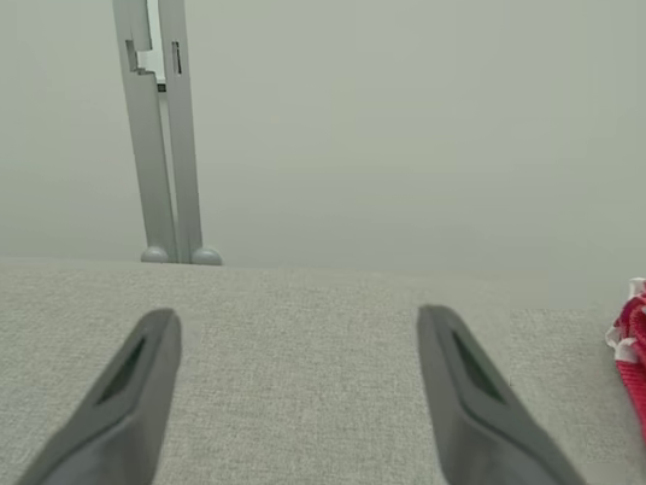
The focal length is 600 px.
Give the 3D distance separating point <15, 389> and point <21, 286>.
13.7 centimeters
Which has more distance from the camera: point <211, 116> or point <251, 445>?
point <211, 116>
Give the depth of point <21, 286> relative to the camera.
42.5 centimeters
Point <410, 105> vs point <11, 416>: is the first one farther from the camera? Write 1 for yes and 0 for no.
1
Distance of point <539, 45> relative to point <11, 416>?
62.9 centimeters
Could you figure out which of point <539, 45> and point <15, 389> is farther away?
point <539, 45>
